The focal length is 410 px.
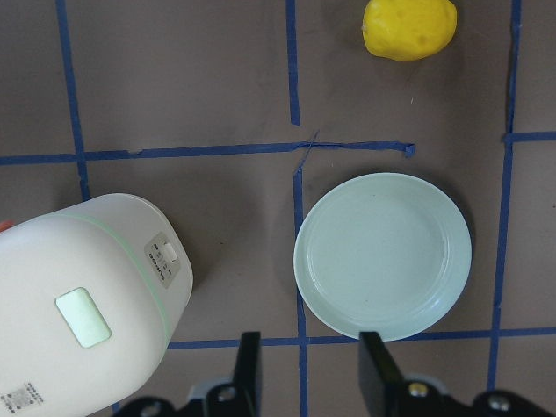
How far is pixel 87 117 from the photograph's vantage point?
454 mm

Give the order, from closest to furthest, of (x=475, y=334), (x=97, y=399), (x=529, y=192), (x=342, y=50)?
1. (x=97, y=399)
2. (x=342, y=50)
3. (x=529, y=192)
4. (x=475, y=334)

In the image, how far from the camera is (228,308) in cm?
50.0

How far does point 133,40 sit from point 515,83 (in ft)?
1.362

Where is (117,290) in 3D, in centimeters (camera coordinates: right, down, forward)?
(-12.1, 6.2, 30.7)

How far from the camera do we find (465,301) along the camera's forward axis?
49.2cm

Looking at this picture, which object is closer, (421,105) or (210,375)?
(421,105)

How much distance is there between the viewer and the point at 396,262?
18.68 inches

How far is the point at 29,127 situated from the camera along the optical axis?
1.500ft

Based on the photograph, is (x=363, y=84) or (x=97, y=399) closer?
(x=97, y=399)

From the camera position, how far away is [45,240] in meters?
0.301

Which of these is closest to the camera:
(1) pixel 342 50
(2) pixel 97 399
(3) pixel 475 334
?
(2) pixel 97 399

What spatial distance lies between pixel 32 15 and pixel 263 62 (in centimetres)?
25.0

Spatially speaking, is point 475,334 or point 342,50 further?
point 475,334

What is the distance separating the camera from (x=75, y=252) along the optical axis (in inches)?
11.83

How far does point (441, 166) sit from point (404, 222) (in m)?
0.076

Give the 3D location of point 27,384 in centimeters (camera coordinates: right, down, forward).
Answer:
(-19.3, 13.6, 31.4)

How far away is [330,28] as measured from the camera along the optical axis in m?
0.428

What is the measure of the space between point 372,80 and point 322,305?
261 mm

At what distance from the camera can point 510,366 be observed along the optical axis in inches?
20.05

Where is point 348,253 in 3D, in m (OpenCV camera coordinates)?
(0.082, 0.052, 0.472)

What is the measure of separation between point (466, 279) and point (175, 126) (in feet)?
1.264

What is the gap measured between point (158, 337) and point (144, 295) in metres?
0.036
